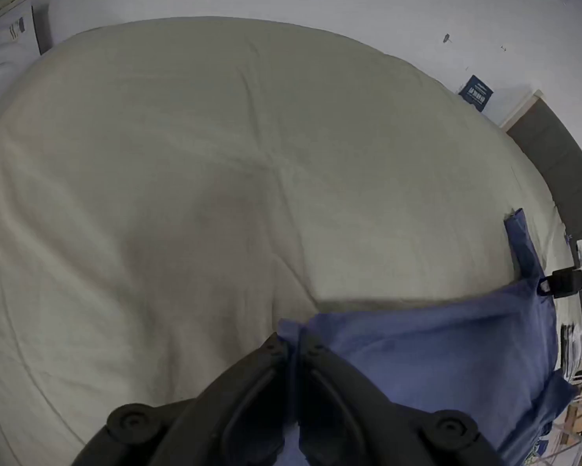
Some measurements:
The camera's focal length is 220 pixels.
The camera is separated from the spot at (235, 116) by 20 cm.
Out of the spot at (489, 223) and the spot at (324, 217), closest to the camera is the spot at (324, 217).
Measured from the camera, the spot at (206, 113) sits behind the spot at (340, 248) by 3 cm.
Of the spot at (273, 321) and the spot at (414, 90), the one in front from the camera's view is the spot at (273, 321).
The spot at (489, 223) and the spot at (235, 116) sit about 37 cm from each other.
